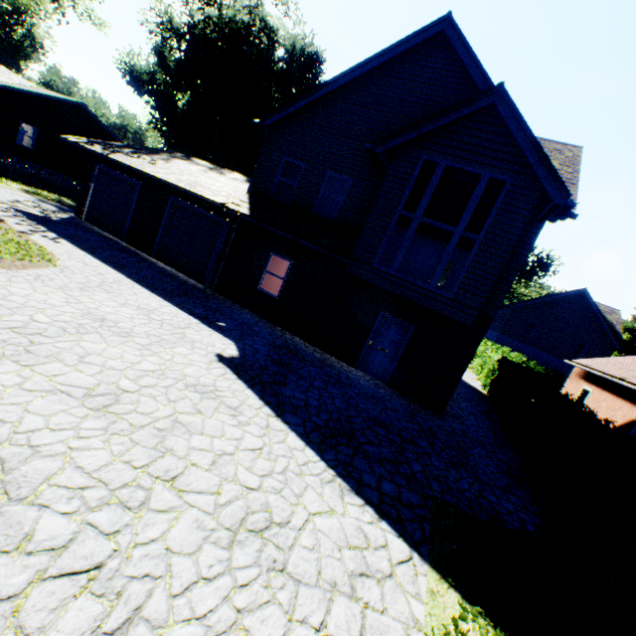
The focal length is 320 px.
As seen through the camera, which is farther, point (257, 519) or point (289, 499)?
point (289, 499)

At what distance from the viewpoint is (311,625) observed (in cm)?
289

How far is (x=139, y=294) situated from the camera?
940cm

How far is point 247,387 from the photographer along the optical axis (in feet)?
22.1

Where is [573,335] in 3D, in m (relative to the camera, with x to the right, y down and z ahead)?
(27.56, 1.87, 34.25)

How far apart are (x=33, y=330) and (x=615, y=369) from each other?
19.8 metres

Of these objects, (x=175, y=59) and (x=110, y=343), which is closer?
(x=110, y=343)

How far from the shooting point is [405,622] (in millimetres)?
3281

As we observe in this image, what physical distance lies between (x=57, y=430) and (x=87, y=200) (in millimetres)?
17328

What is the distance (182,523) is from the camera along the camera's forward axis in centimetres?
330

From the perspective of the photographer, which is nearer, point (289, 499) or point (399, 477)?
point (289, 499)

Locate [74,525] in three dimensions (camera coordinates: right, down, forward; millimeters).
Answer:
(-2198, 1867, 2865)

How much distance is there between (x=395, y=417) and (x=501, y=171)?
23.7ft

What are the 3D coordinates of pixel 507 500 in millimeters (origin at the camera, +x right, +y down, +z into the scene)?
(3988, 3842, 6699)

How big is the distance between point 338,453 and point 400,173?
809cm

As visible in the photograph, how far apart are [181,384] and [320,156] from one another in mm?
9671

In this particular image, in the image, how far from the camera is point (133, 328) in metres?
7.12

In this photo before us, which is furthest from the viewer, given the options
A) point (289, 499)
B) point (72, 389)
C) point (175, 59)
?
point (175, 59)

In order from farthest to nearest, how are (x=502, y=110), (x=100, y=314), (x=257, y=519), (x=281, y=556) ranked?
(x=502, y=110) → (x=100, y=314) → (x=257, y=519) → (x=281, y=556)

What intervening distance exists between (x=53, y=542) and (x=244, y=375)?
4.60 m

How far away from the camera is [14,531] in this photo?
104 inches

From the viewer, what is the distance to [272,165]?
1249 cm

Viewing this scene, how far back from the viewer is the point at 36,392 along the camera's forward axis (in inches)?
164
